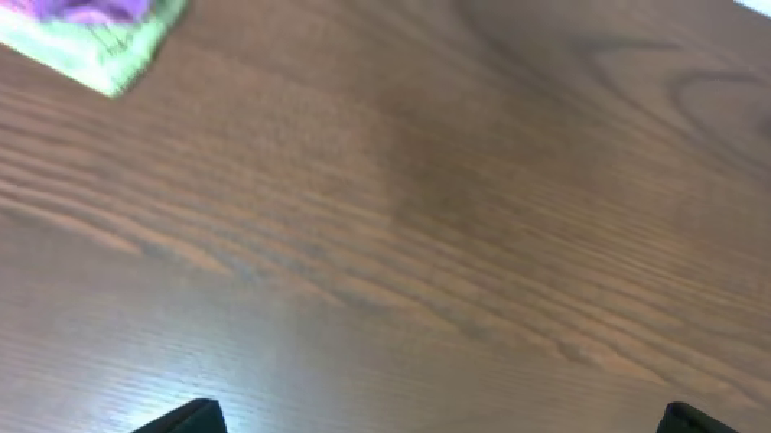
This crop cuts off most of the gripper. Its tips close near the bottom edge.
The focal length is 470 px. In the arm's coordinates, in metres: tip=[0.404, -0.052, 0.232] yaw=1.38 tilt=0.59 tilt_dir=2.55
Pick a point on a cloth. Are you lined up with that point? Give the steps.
Cloth: pixel (101, 55)
Spot straight below the gripper: (346, 336)
Error right in the image ≈ -0.156 m
Error up in the image ≈ 0.174 m
Image right, in the arm's axes = (cos(yaw), sin(yaw)) = (cos(1.38), sin(1.38)) = (0.190, 0.982)
Image up, in the arm's axes = (-sin(yaw), cos(yaw)) = (-0.982, 0.190)
Move = error right * image right + error up * image up = -0.156 * (0.190, 0.982) + 0.174 * (-0.982, 0.190) = (-0.201, -0.120) m
Target = tip + move = (0.404, -0.052) + (-0.201, -0.120) = (0.203, -0.172) m
Length of the move = sqrt((-0.201)^2 + (-0.120)^2) = 0.234 m
Lined up (within 0.02 m)? 0.234 >= 0.02, so no
